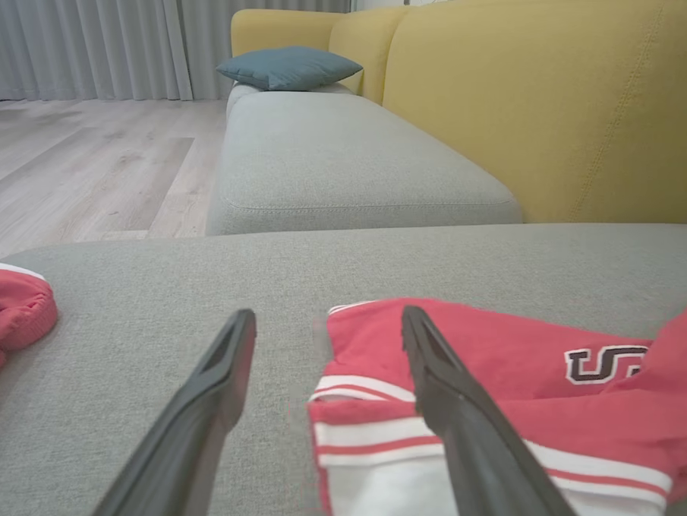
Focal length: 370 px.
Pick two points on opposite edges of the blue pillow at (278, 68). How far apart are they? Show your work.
Actual size ≈ 65.5 cm
Opposite edges: (217, 68), (361, 68)
Apparent size = 361 - 217 = 144 px
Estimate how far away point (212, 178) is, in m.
1.650
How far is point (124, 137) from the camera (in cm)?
215.5
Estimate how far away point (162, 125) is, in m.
2.429
